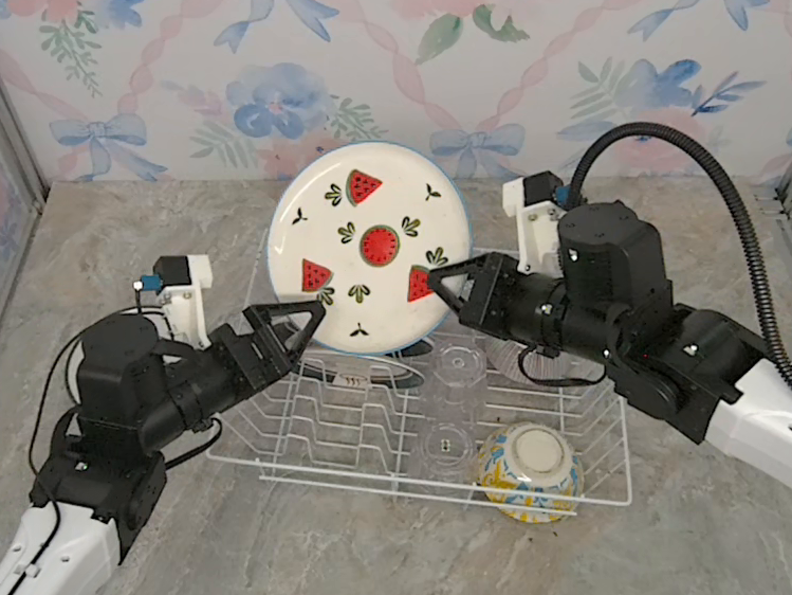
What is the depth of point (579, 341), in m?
0.606
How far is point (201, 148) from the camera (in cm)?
120.2
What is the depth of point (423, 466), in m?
0.830
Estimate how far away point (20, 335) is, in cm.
106.9
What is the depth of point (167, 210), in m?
1.205
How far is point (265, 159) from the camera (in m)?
1.222
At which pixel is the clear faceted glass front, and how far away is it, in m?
(457, 410), 0.938 m
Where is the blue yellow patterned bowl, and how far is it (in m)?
(525, 455), 0.871 m
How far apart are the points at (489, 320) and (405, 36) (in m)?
0.549
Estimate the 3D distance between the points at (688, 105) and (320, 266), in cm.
67.2
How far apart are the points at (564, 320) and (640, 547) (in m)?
0.411
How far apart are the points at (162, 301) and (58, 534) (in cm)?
23.0
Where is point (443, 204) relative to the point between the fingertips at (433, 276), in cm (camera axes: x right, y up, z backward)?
1.0, 6.7, 0.0
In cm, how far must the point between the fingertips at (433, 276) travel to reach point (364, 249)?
7.3
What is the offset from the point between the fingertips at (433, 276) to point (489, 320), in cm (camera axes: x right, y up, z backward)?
3.8, -3.5, 9.8
